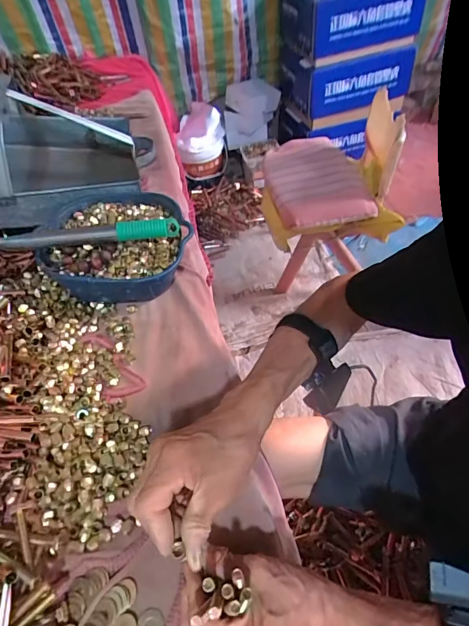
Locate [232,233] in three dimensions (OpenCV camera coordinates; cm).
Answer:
(-0.8, -29.8, 148.0)

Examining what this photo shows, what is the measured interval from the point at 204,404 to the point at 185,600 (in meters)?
0.213

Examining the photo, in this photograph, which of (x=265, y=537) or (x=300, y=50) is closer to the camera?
(x=265, y=537)

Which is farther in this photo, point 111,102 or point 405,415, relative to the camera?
point 111,102

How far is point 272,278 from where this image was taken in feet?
4.300

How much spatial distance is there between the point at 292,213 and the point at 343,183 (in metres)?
0.181

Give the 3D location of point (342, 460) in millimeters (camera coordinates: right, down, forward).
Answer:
(145, 198, 532)

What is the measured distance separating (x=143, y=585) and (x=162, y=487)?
6.31 inches

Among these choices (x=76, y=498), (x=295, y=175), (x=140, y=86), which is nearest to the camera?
(x=76, y=498)

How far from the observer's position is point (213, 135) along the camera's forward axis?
5.285ft

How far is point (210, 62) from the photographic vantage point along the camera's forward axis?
1.565 m

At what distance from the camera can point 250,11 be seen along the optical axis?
1.509 meters

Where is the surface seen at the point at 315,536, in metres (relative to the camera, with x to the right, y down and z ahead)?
(0.143, 0.396, 0.702)

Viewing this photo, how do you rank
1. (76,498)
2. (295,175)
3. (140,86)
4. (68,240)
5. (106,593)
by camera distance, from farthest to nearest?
(140,86) → (295,175) → (68,240) → (76,498) → (106,593)

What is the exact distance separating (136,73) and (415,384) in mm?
1313

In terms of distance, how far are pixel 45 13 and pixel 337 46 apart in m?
0.946

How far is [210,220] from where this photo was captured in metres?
1.522

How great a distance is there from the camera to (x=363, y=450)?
20.64 inches

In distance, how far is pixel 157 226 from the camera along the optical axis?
0.562 metres

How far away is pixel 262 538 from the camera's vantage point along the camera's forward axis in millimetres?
419

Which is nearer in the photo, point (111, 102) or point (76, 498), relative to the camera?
point (76, 498)

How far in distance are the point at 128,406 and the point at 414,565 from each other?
560 mm

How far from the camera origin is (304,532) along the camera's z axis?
2.396ft
